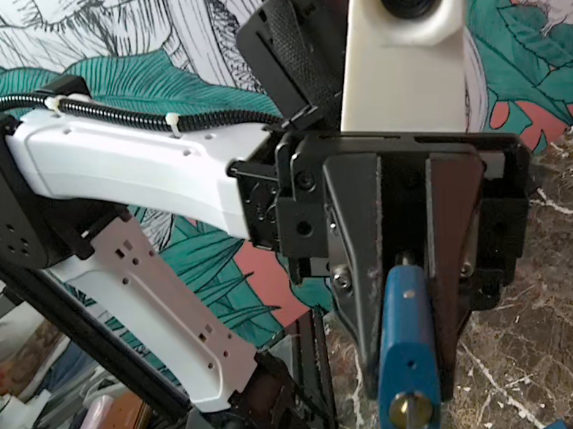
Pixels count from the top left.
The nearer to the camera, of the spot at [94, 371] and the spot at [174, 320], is the spot at [174, 320].
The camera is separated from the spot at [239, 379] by 20.2 inches.
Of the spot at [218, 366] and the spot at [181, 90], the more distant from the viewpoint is the spot at [181, 90].
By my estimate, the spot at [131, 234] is 19.0 inches from the camera.
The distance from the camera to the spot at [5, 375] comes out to 54.4 inches.
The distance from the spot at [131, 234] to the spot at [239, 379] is 6.5 inches.
